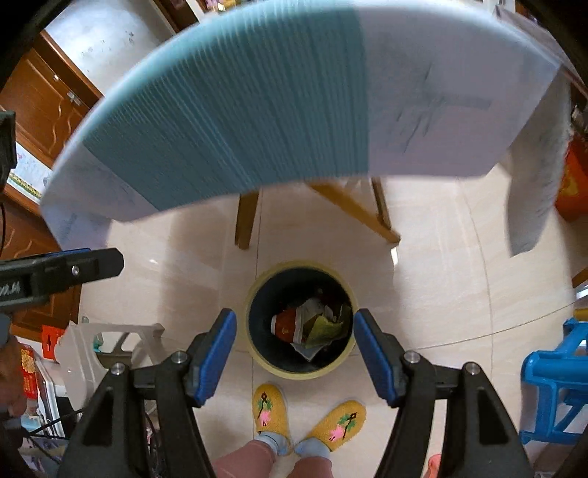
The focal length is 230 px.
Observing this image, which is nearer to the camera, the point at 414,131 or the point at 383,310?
the point at 414,131

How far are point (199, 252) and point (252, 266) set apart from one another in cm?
24.6

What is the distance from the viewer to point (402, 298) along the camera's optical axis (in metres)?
0.566

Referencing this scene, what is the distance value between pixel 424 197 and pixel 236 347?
78.8 centimetres

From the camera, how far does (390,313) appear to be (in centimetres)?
56.0

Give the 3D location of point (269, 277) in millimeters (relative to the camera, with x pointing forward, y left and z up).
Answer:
(449, 50, -50)

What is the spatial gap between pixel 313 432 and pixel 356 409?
145mm

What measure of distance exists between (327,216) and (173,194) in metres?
0.585

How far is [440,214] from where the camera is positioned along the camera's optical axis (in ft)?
2.005

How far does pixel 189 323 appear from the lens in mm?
718

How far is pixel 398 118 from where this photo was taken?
0.104 meters

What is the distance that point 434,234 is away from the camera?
0.599 m

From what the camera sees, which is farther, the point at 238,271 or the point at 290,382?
the point at 238,271

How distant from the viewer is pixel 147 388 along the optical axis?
0.060m

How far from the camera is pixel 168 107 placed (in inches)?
3.83

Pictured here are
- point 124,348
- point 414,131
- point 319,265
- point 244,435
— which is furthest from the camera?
point 124,348

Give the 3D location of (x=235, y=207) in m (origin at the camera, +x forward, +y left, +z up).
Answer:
(0.840, 0.228, 0.176)

